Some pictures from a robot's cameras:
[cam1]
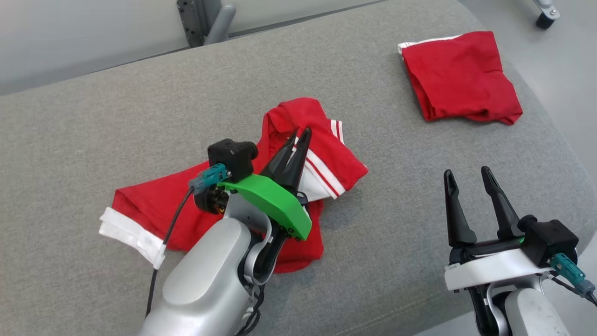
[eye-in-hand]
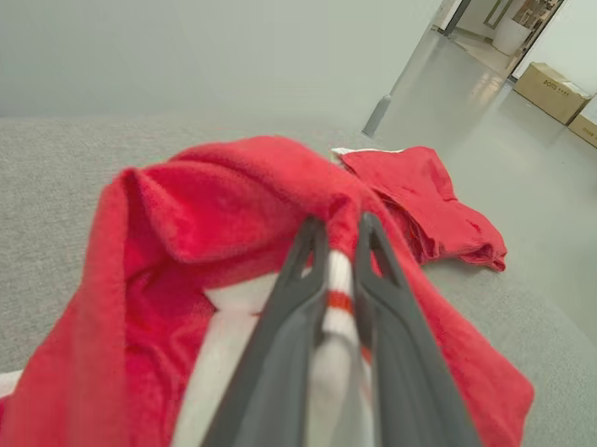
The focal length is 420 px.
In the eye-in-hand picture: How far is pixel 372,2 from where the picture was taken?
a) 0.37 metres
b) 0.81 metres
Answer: b)
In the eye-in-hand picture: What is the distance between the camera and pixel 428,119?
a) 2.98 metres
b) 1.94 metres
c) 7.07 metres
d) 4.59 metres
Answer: b)
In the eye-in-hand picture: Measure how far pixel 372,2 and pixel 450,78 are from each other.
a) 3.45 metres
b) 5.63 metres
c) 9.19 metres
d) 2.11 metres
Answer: d)
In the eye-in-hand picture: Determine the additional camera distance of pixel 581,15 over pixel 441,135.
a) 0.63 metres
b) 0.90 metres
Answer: b)
